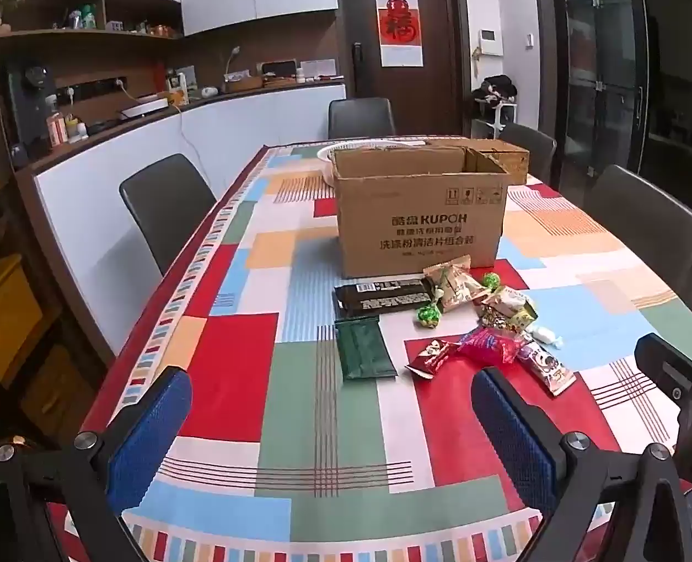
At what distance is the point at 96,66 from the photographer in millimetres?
1129

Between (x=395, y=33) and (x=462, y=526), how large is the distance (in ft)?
9.039

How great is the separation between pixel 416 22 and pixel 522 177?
6.793ft

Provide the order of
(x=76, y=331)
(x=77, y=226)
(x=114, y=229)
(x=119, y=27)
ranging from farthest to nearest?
(x=119, y=27)
(x=114, y=229)
(x=76, y=331)
(x=77, y=226)

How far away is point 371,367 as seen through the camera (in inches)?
13.12

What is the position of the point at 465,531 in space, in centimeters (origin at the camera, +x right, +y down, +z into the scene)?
(9.2, 18.8, 19.1)

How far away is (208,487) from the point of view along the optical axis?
231 millimetres

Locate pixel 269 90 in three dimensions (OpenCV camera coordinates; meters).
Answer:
(-0.471, -1.204, 1.861)

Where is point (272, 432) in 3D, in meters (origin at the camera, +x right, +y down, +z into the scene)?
(-0.065, 0.138, 0.281)

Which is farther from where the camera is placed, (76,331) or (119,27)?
(119,27)

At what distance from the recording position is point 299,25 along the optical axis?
1822 mm

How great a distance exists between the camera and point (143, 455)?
0.070 metres

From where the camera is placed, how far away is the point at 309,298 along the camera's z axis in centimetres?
44.5

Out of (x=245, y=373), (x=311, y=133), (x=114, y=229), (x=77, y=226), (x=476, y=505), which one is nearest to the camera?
(x=476, y=505)

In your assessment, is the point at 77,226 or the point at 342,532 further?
the point at 77,226

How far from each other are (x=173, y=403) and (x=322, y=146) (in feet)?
4.100

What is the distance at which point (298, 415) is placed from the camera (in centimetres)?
29.8

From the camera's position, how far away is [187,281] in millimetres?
491

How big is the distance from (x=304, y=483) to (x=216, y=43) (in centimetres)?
257.5

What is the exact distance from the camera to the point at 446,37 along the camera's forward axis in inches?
80.34

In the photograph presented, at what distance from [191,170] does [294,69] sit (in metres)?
1.423

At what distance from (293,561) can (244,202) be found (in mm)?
715

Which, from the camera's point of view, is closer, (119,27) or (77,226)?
(77,226)
